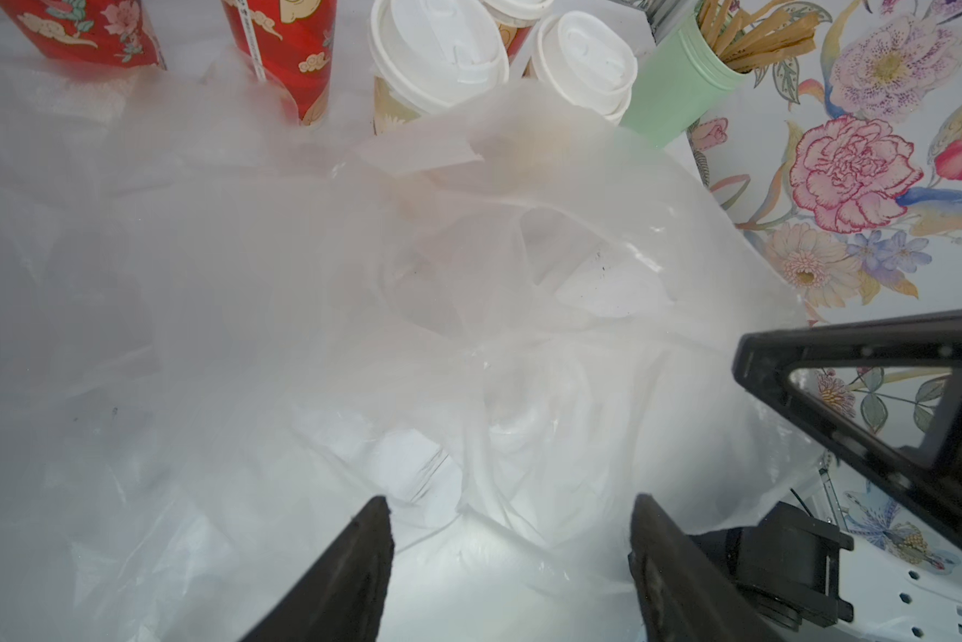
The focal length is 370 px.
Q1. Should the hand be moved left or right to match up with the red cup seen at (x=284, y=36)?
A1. left

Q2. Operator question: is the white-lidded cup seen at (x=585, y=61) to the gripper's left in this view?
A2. No.

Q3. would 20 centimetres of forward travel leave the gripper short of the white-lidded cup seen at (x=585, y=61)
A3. Yes.

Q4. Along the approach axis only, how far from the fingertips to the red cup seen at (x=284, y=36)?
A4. Still 243 millimetres.

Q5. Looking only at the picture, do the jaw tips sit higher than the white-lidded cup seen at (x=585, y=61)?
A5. No.

